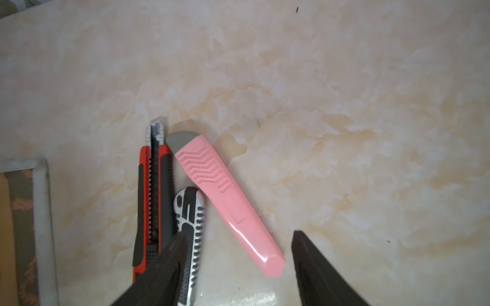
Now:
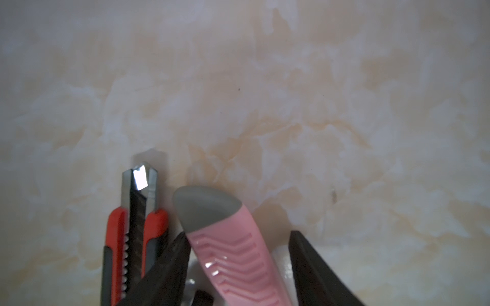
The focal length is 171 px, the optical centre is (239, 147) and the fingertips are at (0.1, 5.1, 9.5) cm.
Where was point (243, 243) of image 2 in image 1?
[203, 152]
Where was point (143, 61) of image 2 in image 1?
[153, 73]
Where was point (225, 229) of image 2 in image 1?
[191, 146]
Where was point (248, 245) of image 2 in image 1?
[205, 152]
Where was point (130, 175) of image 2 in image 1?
[150, 128]
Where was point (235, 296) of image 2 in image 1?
[204, 182]
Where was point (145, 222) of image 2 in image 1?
[159, 152]
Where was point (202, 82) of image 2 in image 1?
[183, 78]
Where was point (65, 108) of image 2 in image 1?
[116, 103]
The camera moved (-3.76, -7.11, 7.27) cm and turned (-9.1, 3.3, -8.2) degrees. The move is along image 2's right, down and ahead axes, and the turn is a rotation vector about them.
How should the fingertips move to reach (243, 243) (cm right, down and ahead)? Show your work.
Match in image 1: (203, 152)
Lens distortion: small
Without the rotation = (203, 152) rotated by (9.1, -3.3, 8.2) degrees = (194, 119)
Parallax in y = 119 − 243 = -124 px
Pixels from centre = 119 − 147 = -28 px
Depth = (focal length × move down − pixels from centre × move ahead) / parallax = (171 × (-7.11) − (-28) × 7.27) / (-124) = (-1215.81 − (-203.56)) / (-124) = -1012.25 / (-124) = 8.2 cm
Right of the camera ≈ 0.2 cm
Down from the camera ≈ 4.3 cm
Offset = (right, down, depth) − fingertips = (0.2, 4.3, 8.2) − (0.1, 5.1, 9.5) = (0.1, -0.8, -1.3) cm
Between the fingers? maybe
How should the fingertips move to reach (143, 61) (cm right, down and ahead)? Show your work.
Match in image 1: (153, 73)
Lens distortion: small, but non-square pixels can throw off triangulation
Depth ≈ 9.0 cm
Right of the camera ≈ -5.1 cm
Down from the camera ≈ -4.2 cm
Offset = (right, down, depth) − fingertips = (-5.1, -4.2, 9.0) − (0.1, 5.1, 9.5) = (-5.2, -9.3, -0.5) cm
Between the fingers? no
